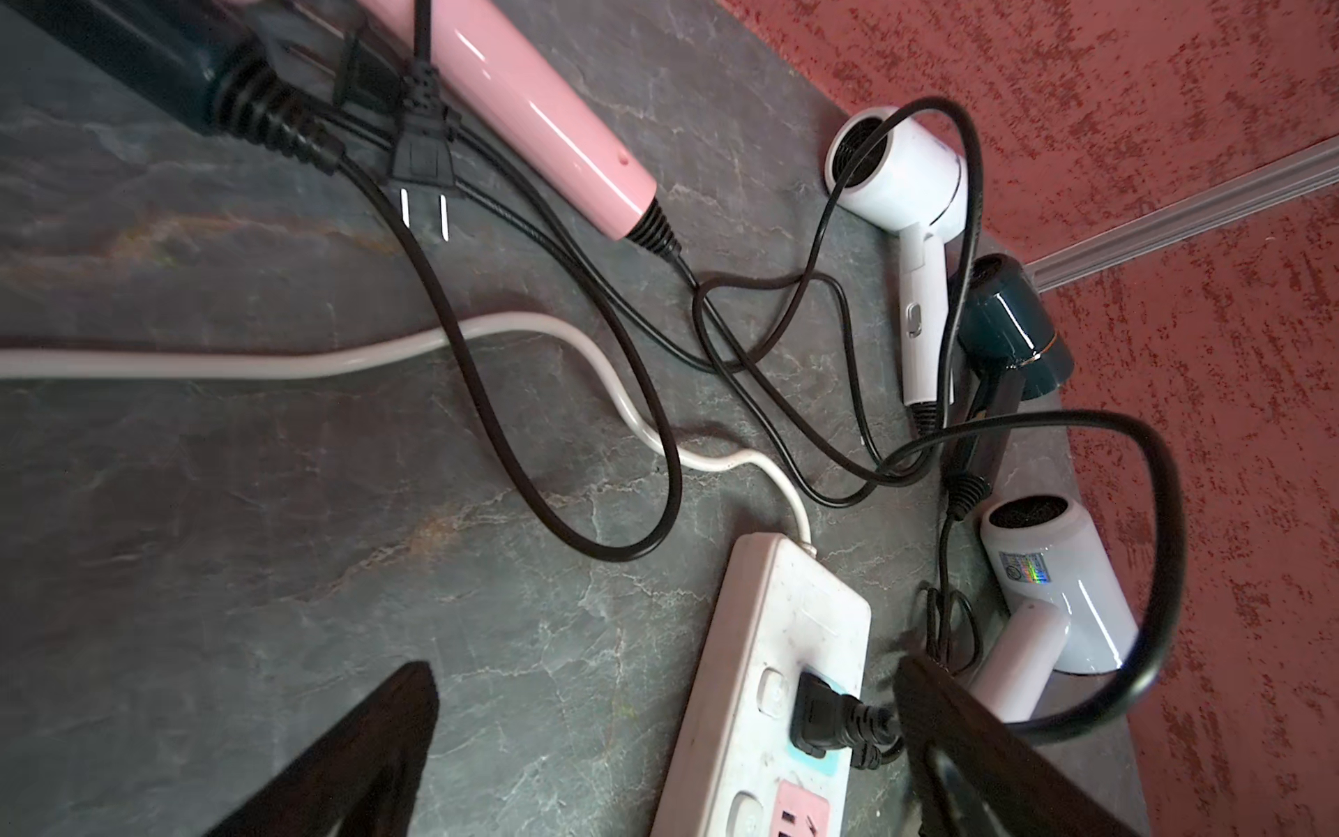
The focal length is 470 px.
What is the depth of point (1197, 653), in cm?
52.0
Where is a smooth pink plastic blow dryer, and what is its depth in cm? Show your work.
Pixel: (490, 65)
Endpoints: (516, 151), (576, 95)
Size in pixels = √((576 - 516)² + (151 - 95)²) = 82 px
Actual size ≈ 3.2 cm
Distance from the camera = focal length × actual size / size in pixels = 470 × 3.2 / 82 = 18.3 cm
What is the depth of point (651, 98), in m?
0.27
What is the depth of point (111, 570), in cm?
11.8
